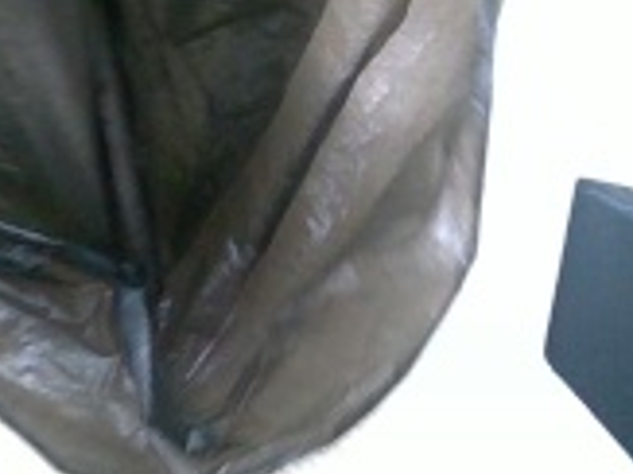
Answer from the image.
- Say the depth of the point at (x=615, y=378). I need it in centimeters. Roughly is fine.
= 10
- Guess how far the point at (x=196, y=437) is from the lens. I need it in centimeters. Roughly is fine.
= 17
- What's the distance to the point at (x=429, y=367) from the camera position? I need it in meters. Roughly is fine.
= 0.19
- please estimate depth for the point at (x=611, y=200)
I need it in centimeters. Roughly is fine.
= 10
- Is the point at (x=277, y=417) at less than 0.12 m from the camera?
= no
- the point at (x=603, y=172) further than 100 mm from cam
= yes
